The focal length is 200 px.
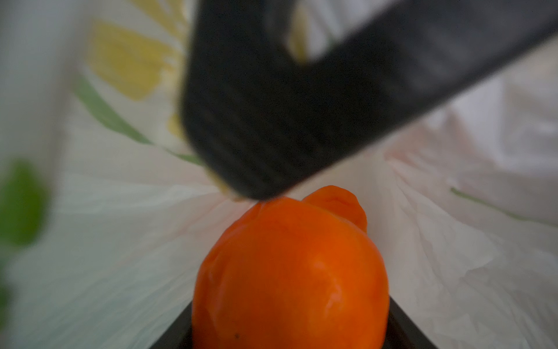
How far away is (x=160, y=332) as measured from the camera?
175 millimetres

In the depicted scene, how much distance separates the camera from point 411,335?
0.203 feet

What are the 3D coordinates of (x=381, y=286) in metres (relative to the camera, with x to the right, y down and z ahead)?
(0.035, 0.039, 0.073)

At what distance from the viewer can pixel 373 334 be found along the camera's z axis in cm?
6.1

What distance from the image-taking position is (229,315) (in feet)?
0.188

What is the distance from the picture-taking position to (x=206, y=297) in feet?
0.212

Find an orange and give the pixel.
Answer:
(290, 272)

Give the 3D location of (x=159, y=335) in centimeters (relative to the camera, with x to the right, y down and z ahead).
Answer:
(-11.6, 13.4, 17.4)

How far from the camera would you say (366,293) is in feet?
0.210

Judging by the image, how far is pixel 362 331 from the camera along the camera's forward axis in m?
0.059

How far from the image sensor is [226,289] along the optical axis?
2.38 inches
